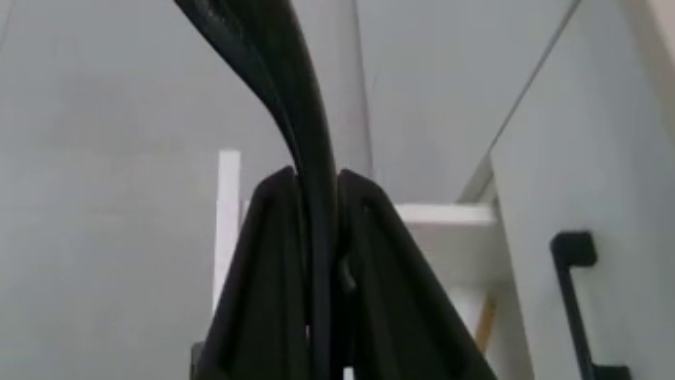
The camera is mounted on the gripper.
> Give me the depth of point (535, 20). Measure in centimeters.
~50.3 cm
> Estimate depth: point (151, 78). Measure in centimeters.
~119.1 cm
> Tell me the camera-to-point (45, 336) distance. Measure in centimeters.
~97.4 cm
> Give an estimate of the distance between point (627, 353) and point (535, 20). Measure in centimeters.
~26.0 cm
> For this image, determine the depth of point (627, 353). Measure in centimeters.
~37.1 cm
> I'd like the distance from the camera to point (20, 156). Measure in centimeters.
~112.6 cm
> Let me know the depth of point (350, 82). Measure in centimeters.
~119.9 cm
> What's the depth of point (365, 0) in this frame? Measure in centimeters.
~125.8 cm
